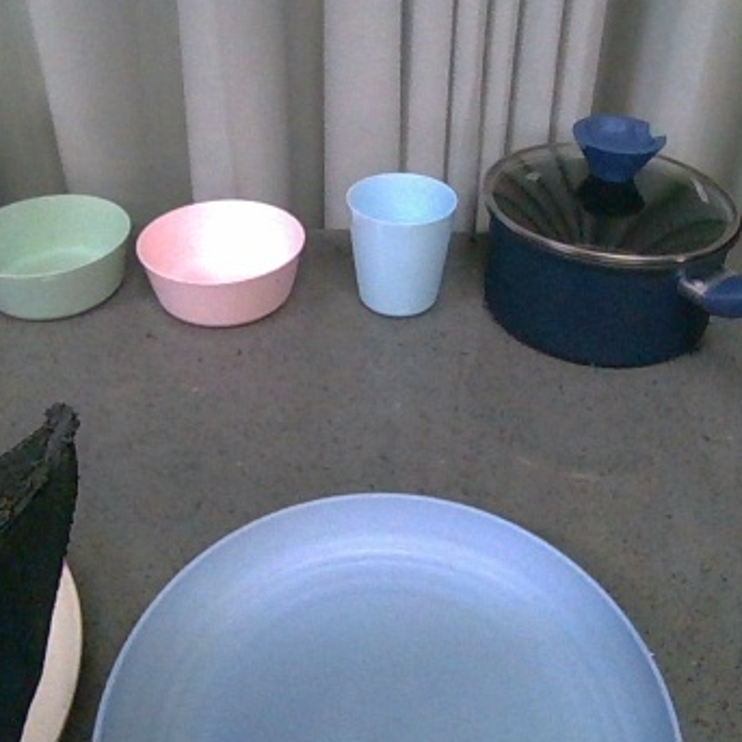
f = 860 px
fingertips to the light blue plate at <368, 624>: 12.7 in
